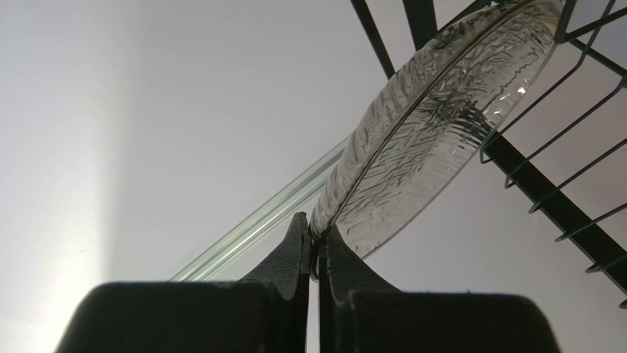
Input: Can you tell me whether the surface at [299, 73] or the surface at [61, 269] is closer to the camera? Return JSON.
Output: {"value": "surface at [299, 73]"}
Input: In terms of distance to the camera, which is greater: the surface at [353, 19] or the surface at [378, 72]? Return JSON.
Output: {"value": "surface at [378, 72]"}
Input: What's the distance from my viewpoint to the surface at [52, 151] in cm? Return JSON.
Output: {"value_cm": 25.1}
Input: Quick one: depth of the surface at [283, 109] in cm? Return JSON.
Output: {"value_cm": 34.6}
Input: How far into the scene is the surface at [261, 33], counting from the camera in cm? Return JSON.
Output: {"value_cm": 26.0}
